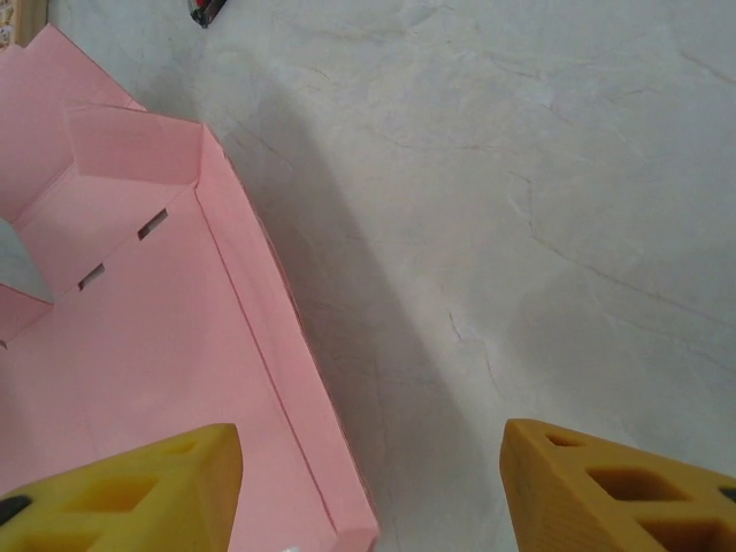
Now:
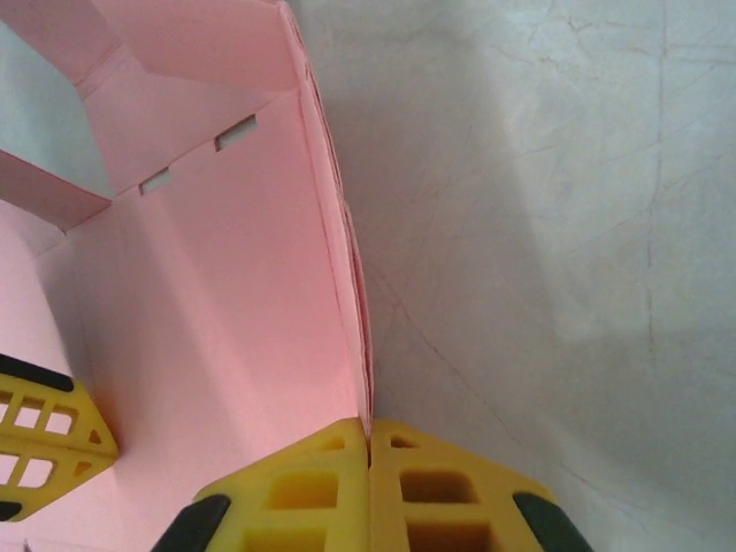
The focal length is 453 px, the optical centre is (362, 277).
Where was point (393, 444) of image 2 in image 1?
on the gripper
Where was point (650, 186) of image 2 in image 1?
[384, 449]
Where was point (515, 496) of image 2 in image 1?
on the gripper
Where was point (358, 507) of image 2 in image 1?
on the gripper
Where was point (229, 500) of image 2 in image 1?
on the gripper
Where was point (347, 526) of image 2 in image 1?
on the gripper
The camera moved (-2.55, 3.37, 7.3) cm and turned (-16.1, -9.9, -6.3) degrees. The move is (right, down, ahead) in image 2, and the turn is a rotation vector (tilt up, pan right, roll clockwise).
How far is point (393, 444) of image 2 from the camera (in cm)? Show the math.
In image 1: it moves with the camera, so can't triangulate
Estimated depth ≈ 8.1 cm
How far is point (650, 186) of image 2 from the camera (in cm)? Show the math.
In image 1: (384, 449)
Lens distortion: small
Without the rotation = (384, 449) rotated by (16.1, 9.9, 6.3) degrees = (449, 322)
Shift in x = 449 − 650 = -201 px
Pixels from centre = 449 − 362 = 87 px
Depth = (focal length × move right − pixels from centre × move ahead) ÷ shift = (453 × (-2.55) − 87 × 7.3) ÷ (-201) = (-1155.15 − 635.1) ÷ (-201) = -1790.25 ÷ (-201) = 8.9 cm
